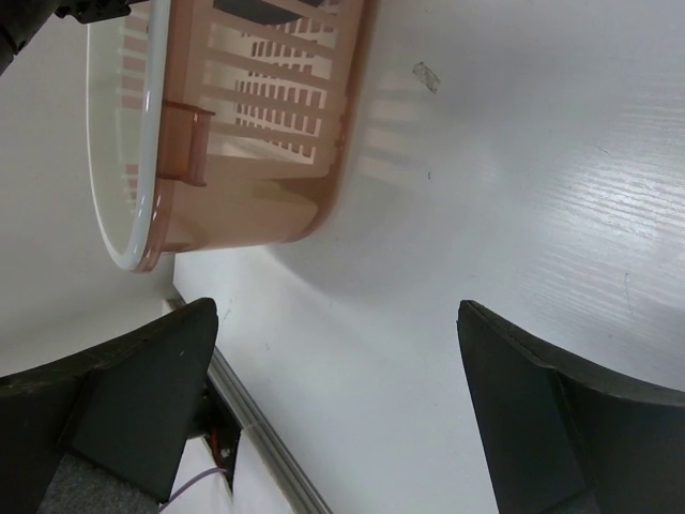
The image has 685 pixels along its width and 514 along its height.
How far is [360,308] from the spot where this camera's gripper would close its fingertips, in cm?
20.5

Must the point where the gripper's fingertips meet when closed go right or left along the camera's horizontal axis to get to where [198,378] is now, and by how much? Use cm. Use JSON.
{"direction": "left", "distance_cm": 4.2}

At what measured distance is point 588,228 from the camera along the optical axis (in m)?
0.208

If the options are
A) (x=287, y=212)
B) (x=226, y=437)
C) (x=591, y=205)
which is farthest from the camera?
(x=226, y=437)

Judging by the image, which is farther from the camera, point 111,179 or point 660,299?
point 111,179

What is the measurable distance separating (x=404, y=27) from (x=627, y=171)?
0.195m

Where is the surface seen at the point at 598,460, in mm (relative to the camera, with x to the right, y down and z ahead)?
(38, 32, 64)

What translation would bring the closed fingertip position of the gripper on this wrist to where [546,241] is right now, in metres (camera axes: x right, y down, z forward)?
(0.110, -0.026, 0.076)

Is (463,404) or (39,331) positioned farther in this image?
(39,331)

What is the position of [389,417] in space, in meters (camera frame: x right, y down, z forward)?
(0.029, 0.126, 0.324)

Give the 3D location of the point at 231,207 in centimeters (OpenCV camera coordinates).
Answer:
(-8.8, -3.4, 30.6)

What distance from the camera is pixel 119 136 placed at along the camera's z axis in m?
0.478

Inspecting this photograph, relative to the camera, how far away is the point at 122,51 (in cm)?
47.8

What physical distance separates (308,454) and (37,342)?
58.0 cm

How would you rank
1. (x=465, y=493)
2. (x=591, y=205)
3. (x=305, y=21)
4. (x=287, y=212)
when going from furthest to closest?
(x=287, y=212) → (x=305, y=21) → (x=465, y=493) → (x=591, y=205)

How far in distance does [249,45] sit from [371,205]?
0.144 metres

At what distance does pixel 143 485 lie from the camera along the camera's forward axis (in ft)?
0.321

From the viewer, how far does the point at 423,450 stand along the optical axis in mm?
296

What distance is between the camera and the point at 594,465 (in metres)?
0.065

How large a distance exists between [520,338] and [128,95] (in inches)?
20.95

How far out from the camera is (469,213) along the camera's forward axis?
0.867 feet

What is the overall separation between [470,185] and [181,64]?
187mm

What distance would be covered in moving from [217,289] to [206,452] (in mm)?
252

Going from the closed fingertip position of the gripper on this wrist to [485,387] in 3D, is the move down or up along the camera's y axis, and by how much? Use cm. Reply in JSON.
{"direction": "down", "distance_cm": 1.8}

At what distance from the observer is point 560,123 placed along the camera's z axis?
0.218m

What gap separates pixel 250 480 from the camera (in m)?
0.508

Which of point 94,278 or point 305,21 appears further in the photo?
point 94,278
